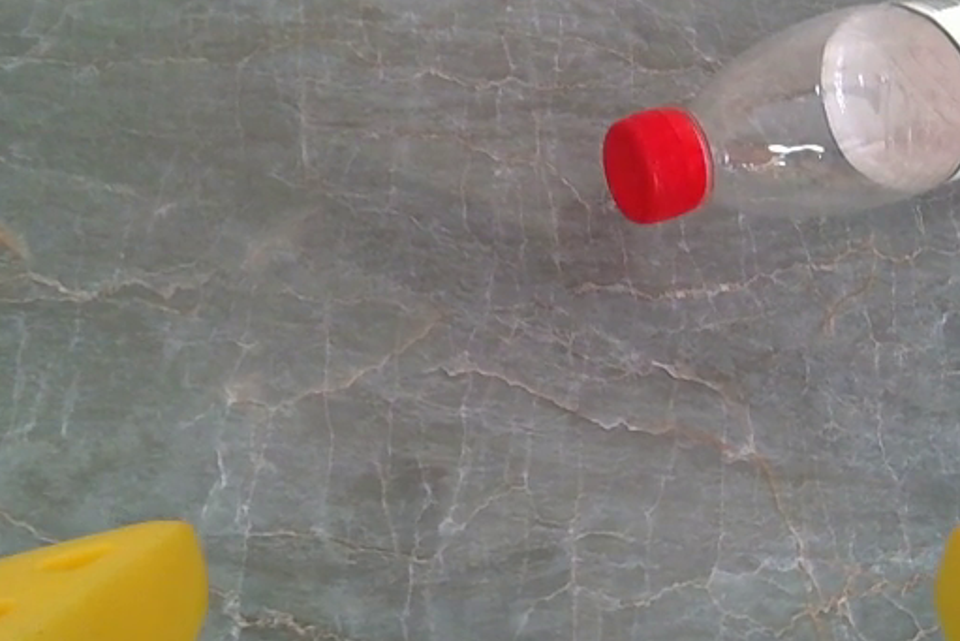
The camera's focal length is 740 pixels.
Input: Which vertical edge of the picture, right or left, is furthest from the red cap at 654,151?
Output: left
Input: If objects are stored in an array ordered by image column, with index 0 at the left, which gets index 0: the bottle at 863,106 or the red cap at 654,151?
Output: the red cap
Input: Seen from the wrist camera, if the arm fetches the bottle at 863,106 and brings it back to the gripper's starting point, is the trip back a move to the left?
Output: yes
